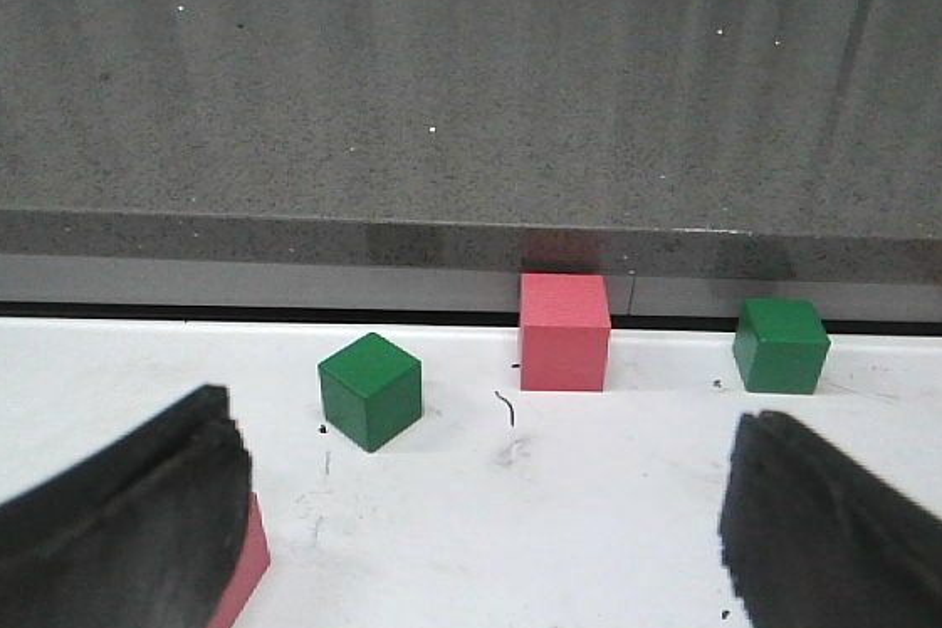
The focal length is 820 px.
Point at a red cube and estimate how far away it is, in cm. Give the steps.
Position in the image: (565, 324)
Endpoints: (565, 274), (565, 390)
Apparent size = 390 − 274 = 116 px
Real size ≈ 8.2 cm
Depth = focal length × real size ÷ apparent size = 820 × 8.2 ÷ 116 = 58.0 cm
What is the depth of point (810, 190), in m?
0.64
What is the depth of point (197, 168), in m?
0.64
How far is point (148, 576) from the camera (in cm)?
8.5
